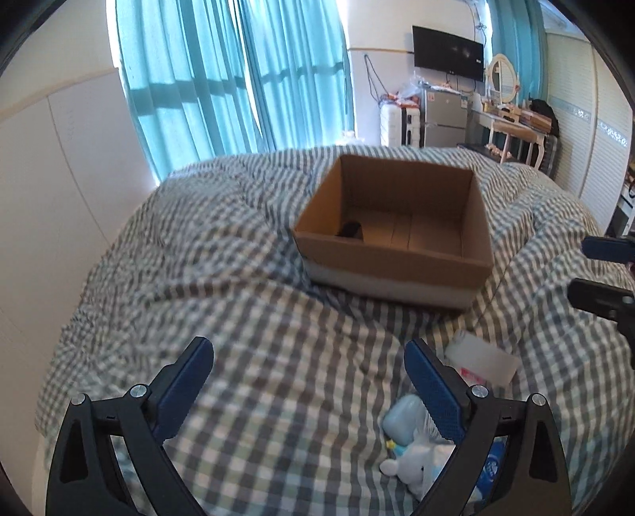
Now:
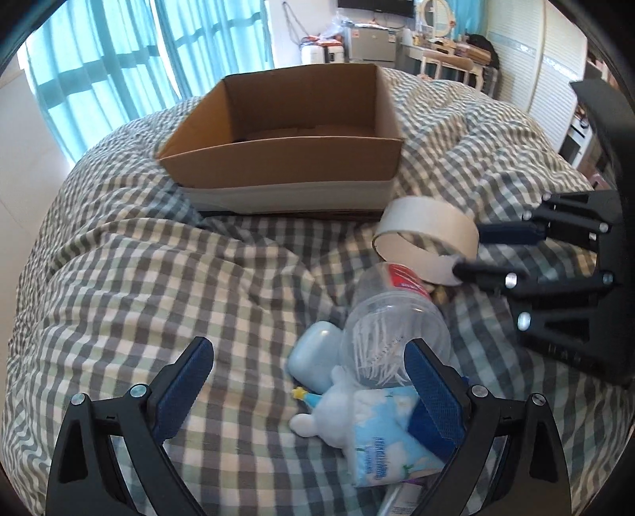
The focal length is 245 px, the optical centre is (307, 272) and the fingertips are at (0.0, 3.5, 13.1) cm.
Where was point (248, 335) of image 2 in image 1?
[360, 399]
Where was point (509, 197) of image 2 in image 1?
[558, 307]
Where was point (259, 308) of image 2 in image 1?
[368, 378]
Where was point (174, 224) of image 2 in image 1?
[300, 295]
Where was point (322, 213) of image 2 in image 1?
[418, 304]
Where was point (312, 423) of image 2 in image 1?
[395, 466]
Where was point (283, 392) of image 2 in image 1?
[380, 443]
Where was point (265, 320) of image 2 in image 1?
[370, 388]
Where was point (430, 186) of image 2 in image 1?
[500, 289]
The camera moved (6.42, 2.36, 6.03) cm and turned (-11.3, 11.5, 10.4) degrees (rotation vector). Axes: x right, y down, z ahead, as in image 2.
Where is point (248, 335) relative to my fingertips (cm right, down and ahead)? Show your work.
In image 1: (360, 399)
Lens distortion: too large to triangulate
Estimated depth: about 16.5 cm
Right of the camera: about -4.2 cm
Down from the camera: about 4.5 cm
Offset = (right, down, depth) - fingertips = (-4.2, 4.5, 16.5) - (0.0, 3.5, 13.1) = (-4.2, 1.0, 3.4) cm
Would the fingertips close on that exact spot? no
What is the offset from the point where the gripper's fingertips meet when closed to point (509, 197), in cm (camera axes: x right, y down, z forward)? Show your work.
In image 1: (558, 307)
Lens distortion: too large to triangulate
Estimated depth: about 16.9 cm
Right of the camera: about 19.7 cm
Down from the camera: about -7.3 cm
Offset = (right, down, depth) - fingertips = (19.7, -7.3, 16.9) - (0.0, 3.5, 13.1) = (19.7, -10.8, 3.8) cm
Would the fingertips close on that exact spot? no
